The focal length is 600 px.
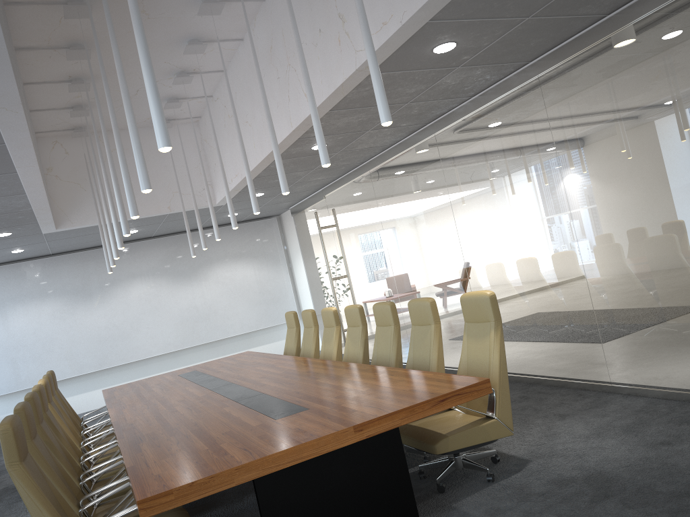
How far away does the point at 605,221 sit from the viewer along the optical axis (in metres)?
5.77

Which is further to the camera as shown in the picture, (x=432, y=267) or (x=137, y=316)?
(x=137, y=316)

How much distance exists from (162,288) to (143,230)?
166 centimetres

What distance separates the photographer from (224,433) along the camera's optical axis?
13.7 feet

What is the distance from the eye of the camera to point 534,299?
6.88m

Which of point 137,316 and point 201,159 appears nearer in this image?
point 201,159

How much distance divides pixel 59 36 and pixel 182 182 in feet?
13.3

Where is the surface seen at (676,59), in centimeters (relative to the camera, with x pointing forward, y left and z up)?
(484, -268, 161)

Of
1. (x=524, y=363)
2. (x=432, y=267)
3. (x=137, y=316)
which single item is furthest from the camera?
(x=137, y=316)

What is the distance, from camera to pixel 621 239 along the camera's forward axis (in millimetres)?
5645

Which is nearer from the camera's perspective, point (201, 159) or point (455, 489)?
point (455, 489)

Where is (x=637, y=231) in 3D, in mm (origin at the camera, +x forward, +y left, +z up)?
(5472, -2681, 244)

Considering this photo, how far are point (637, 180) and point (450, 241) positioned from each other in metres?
3.06

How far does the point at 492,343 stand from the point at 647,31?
293 cm

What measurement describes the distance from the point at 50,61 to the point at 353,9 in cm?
407

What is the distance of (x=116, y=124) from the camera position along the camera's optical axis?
16.1 ft

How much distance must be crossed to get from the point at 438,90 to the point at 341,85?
4.68ft

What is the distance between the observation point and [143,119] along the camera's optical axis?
980 centimetres

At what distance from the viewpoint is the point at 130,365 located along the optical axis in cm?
1269

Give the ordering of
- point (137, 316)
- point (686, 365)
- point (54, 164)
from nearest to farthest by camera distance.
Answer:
point (686, 365)
point (54, 164)
point (137, 316)

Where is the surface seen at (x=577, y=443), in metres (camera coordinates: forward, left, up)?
(4.94, -1.93, -1.53)

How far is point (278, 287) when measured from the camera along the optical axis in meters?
14.0

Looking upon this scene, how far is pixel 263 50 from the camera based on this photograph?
704cm
